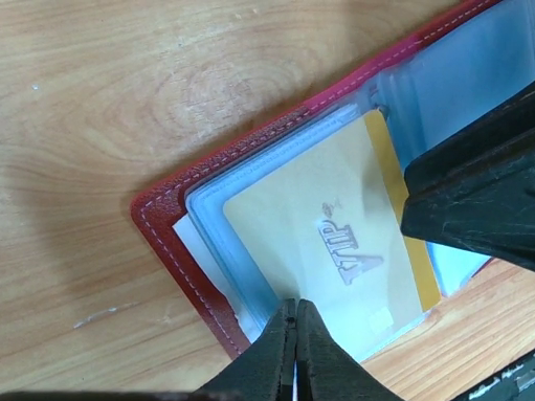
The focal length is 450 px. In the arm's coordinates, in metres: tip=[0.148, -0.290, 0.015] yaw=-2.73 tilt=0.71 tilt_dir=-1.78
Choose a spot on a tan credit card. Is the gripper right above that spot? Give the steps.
Tan credit card: at (314, 217)
Going straight down, the gripper lands at: (281, 296)
Gap right in the picture ≈ 0.005 m
Gap up in the picture ≈ 0.032 m
Picture right, in the arm's axes = (cos(yaw), sin(yaw)) = (cos(-2.73), sin(-2.73)) = (-0.916, -0.400)
Picture up, in the arm's axes = (-sin(yaw), cos(yaw)) = (0.400, -0.916)
Move = gap right * picture right + gap up * picture up = 0.005 * (-0.916, -0.400) + 0.032 * (0.400, -0.916) = (0.008, -0.031) m
New position = tip + move = (0.148, -0.290) + (0.008, -0.031) = (0.156, -0.321) m
Length of the move = sqrt(0.008^2 + (-0.031)^2) = 0.032 m
Lined up (within 0.02 m)? 0.032 >= 0.02, so no
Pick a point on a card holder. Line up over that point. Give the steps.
Card holder: at (465, 63)
Going straight down, the gripper lands at: (281, 296)
Gap right in the picture ≈ 0.060 m
Gap up in the picture ≈ 0.078 m
Picture right, in the arm's axes = (cos(yaw), sin(yaw)) = (cos(-2.73), sin(-2.73)) = (-0.916, -0.400)
Picture up, in the arm's axes = (-sin(yaw), cos(yaw)) = (0.400, -0.916)
Move = gap right * picture right + gap up * picture up = 0.060 * (-0.916, -0.400) + 0.078 * (0.400, -0.916) = (-0.024, -0.095) m
New position = tip + move = (0.148, -0.290) + (-0.024, -0.095) = (0.124, -0.385) m
Length of the move = sqrt((-0.024)^2 + (-0.095)^2) = 0.098 m
Lined up already (within 0.02 m)? 0.098 >= 0.02, so no
